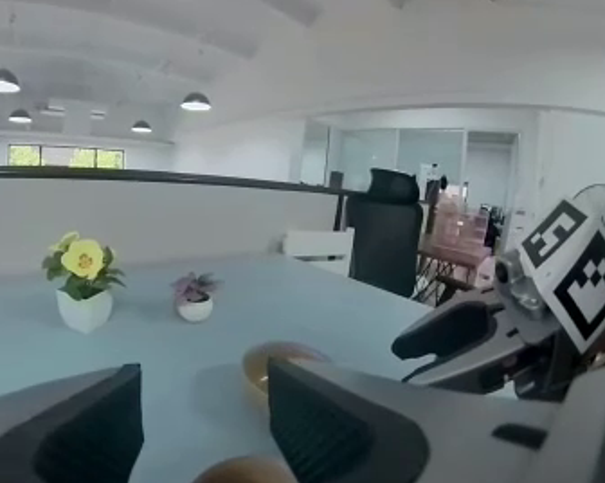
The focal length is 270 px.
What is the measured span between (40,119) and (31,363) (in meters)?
6.04

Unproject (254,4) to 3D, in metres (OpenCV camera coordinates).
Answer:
(-0.406, -3.290, 3.031)

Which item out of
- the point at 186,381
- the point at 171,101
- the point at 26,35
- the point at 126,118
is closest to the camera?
the point at 186,381

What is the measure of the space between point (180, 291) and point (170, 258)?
0.34 meters

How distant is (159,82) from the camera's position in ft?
13.66

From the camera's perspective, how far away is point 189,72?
13.704 ft

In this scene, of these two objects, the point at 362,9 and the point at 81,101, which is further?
the point at 81,101

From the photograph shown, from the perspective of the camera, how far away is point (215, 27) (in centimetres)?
328.3

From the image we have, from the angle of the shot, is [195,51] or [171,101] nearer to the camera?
[195,51]

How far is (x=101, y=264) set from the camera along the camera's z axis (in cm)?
29.6

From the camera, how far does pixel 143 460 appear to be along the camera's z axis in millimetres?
183

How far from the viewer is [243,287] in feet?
2.12

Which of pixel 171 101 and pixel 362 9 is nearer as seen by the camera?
pixel 362 9

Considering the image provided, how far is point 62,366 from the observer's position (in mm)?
239

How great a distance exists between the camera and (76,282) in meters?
0.29

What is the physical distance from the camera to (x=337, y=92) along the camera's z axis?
3767 mm

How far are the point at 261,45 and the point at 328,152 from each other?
221.2 cm

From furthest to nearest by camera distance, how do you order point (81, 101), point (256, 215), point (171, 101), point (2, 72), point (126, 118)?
point (171, 101) > point (126, 118) > point (81, 101) > point (2, 72) > point (256, 215)

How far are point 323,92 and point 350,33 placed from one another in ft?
3.08

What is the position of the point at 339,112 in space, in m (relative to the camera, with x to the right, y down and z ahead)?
(0.617, -1.857, 3.903)

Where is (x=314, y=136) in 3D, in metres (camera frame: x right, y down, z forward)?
(0.283, -1.926, 4.967)

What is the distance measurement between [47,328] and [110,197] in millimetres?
373

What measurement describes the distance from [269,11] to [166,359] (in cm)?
452.2
